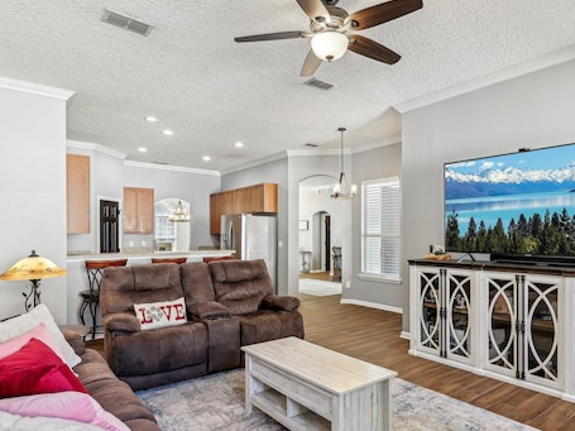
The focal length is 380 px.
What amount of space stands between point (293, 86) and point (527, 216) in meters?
2.73

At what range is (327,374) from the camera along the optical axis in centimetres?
228

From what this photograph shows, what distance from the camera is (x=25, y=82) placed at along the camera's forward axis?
13.6ft

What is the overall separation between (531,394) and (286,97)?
3904 mm

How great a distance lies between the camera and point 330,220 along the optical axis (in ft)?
41.8

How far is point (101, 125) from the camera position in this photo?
5.76m

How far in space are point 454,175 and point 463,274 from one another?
43.8 inches

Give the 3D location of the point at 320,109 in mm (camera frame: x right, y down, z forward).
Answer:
(443, -1378, 4960)

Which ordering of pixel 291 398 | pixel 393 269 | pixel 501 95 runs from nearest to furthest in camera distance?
pixel 291 398 < pixel 501 95 < pixel 393 269

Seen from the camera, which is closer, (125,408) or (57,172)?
(125,408)

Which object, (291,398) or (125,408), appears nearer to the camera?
(125,408)

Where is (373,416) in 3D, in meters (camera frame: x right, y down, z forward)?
(0.53, 1.23, 2.21)

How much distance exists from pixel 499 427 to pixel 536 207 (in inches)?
76.6

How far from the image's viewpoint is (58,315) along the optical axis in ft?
14.0

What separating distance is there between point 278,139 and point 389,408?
503 centimetres

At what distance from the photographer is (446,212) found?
4117 mm

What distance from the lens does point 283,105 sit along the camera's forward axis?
4834 mm

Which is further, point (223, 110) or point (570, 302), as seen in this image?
point (223, 110)

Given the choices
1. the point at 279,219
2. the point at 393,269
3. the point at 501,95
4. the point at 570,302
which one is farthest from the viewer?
the point at 279,219

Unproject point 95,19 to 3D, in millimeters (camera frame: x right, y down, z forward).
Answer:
(-1422, -1457, 2984)

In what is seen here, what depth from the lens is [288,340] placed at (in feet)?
10.1

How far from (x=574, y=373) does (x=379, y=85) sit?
3.26 metres

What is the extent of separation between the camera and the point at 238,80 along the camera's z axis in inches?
160
